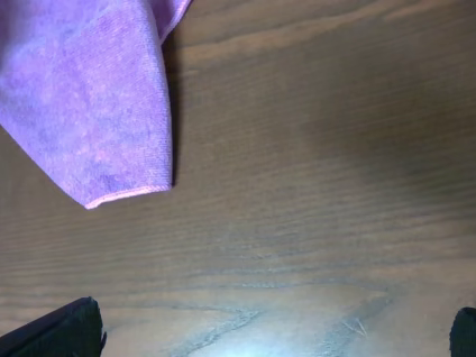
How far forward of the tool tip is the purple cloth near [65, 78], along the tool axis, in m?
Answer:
0.23
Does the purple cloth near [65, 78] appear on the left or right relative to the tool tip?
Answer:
left
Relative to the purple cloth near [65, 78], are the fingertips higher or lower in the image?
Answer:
lower
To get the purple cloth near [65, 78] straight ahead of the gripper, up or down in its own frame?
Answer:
up
